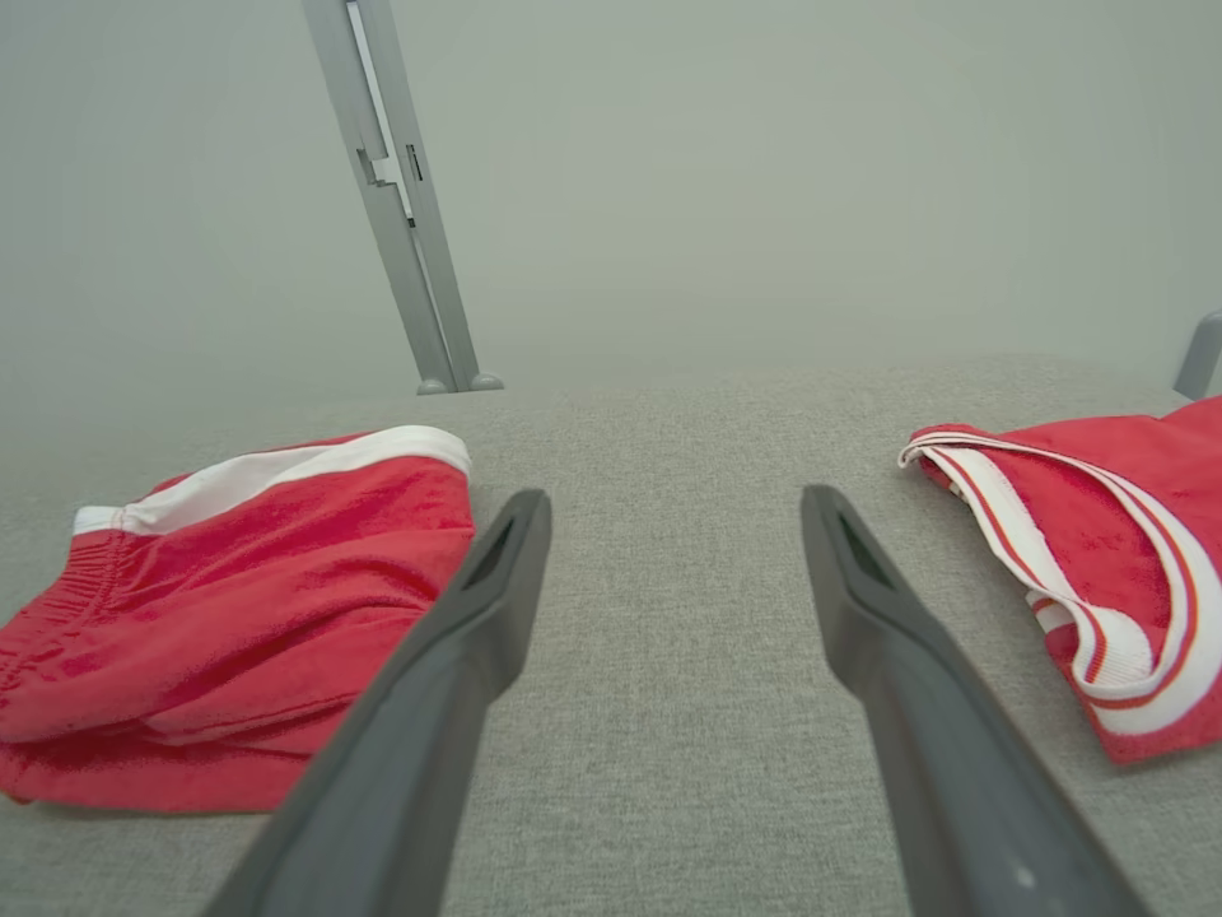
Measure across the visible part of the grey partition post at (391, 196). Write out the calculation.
Physical span ≈ 7.6 cm
Opposite edges: (365, 205), (430, 185)
Apparent span = √((430 - 365)² + (205 - 185)²) = 68 px
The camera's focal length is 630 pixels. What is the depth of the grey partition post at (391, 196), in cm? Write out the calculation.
Depth = focal length · physical span / apparent span = 630 · 7.6 / 68 = 70.4 cm
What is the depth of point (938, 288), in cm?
74.3
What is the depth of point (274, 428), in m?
0.415
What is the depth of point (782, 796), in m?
0.184
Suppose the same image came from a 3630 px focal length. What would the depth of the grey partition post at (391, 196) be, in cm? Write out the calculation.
Depth = focal length · physical span / apparent span = 3630 · 7.6 / 68 = 405.7 cm
